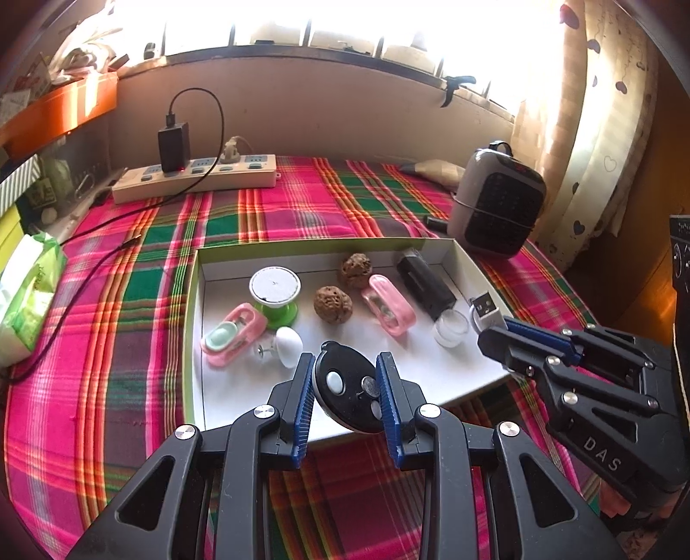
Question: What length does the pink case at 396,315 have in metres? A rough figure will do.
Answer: 0.04

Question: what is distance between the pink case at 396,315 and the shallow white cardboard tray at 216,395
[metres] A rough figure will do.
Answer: 0.13

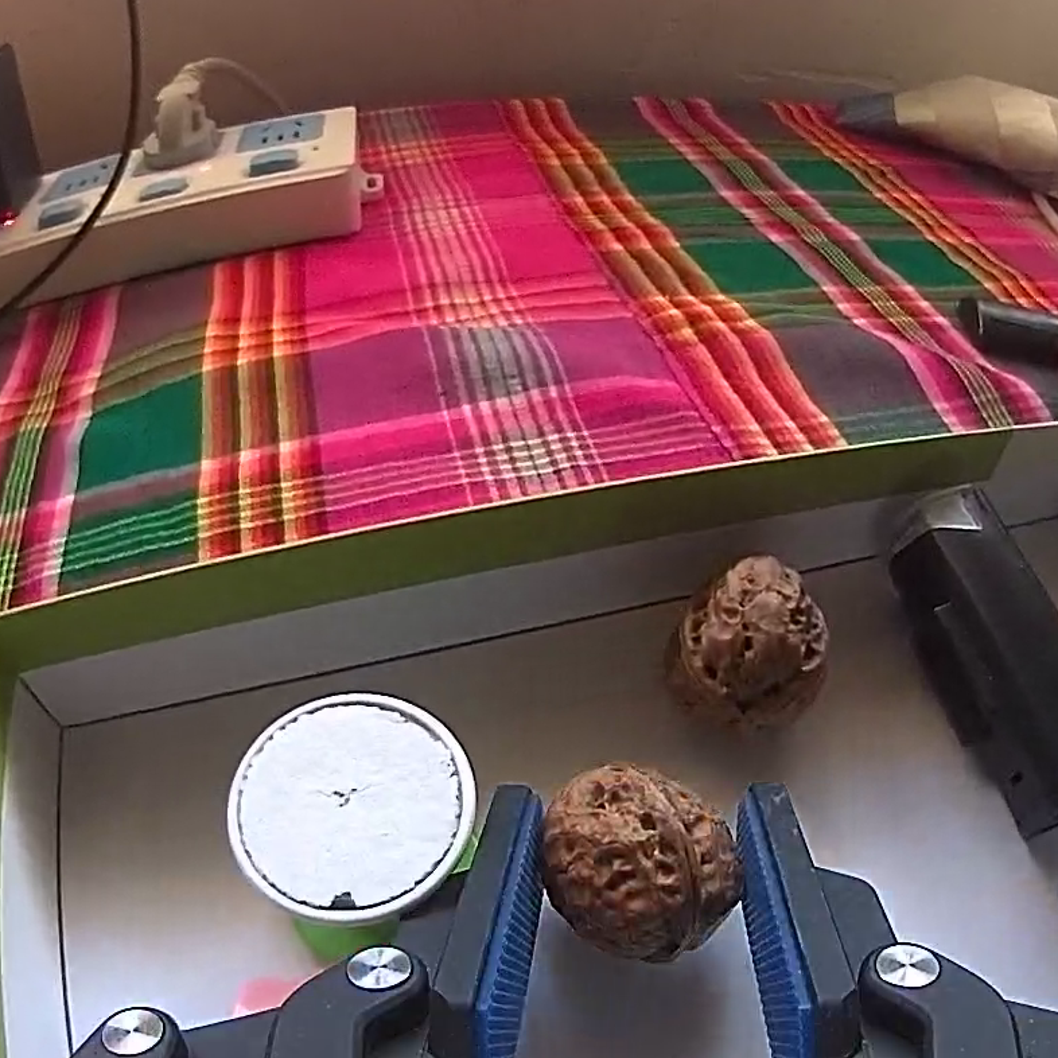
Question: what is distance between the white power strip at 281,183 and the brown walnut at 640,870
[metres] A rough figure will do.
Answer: 0.24

